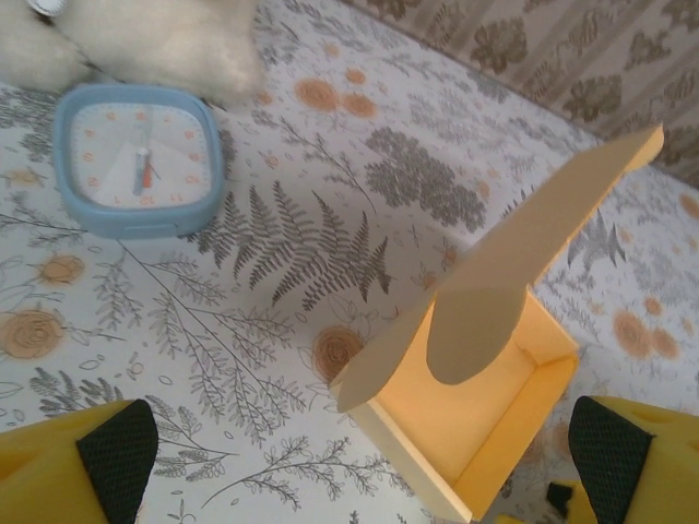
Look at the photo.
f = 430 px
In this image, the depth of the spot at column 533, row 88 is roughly 53.9 cm.
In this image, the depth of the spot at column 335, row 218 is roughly 33.2 cm.
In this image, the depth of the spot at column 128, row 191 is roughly 24.8 cm.
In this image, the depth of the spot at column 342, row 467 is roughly 25.3 cm.
